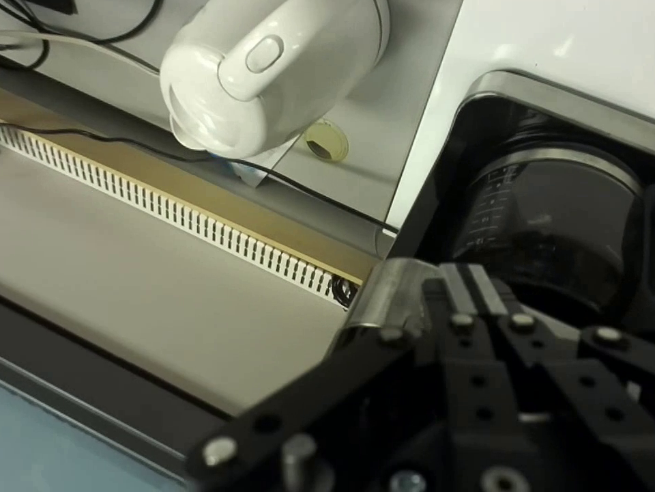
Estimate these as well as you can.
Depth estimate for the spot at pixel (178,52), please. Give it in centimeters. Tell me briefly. The spot at pixel (178,52) is at a depth of 42.8 centimeters.
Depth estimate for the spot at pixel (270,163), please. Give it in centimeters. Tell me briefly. The spot at pixel (270,163) is at a depth of 80.6 centimeters.
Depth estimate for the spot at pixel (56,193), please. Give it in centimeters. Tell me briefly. The spot at pixel (56,193) is at a depth of 79.5 centimeters.
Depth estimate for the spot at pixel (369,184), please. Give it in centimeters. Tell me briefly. The spot at pixel (369,184) is at a depth of 75.0 centimeters.
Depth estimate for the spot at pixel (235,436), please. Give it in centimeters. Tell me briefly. The spot at pixel (235,436) is at a depth of 8.9 centimeters.
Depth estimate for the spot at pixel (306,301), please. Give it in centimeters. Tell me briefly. The spot at pixel (306,301) is at a depth of 70.9 centimeters.
